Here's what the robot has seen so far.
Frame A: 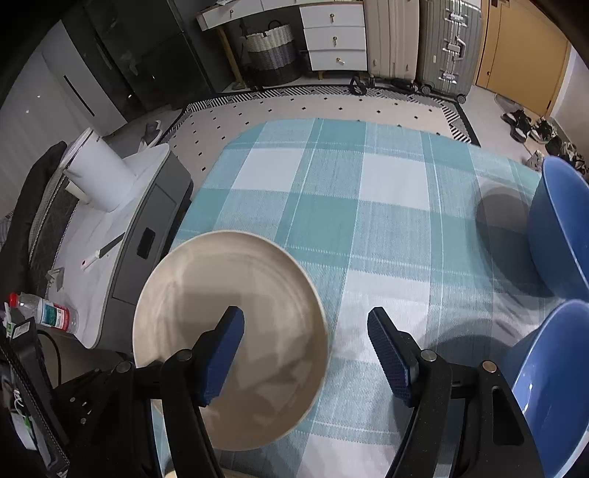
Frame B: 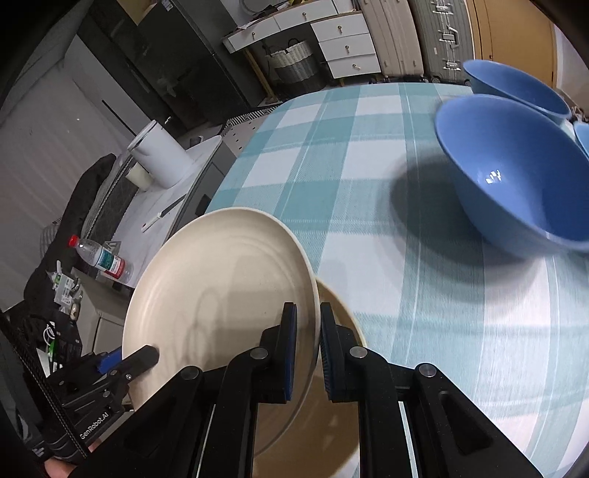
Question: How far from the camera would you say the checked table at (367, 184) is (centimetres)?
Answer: ~22.9 centimetres

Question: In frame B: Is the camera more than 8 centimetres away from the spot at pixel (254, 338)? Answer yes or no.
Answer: Yes

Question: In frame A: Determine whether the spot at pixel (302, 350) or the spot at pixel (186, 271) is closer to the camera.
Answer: The spot at pixel (302, 350)

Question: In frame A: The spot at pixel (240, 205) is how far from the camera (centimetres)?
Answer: ~24.0 centimetres

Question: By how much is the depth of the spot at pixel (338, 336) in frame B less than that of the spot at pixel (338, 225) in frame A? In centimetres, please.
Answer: 11.9 centimetres

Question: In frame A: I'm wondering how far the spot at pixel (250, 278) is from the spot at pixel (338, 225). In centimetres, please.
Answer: ~9.4 centimetres

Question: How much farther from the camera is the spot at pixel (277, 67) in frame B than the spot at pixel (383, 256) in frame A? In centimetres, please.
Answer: 100.8 centimetres

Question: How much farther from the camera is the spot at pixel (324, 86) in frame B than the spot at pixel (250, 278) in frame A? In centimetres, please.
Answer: 116.9 centimetres

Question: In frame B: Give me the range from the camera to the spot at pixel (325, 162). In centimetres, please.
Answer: ~27.0 centimetres

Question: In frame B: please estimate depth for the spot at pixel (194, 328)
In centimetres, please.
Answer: ~16.6 centimetres

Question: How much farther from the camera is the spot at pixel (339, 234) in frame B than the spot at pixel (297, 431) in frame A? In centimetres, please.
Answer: 6.9 centimetres

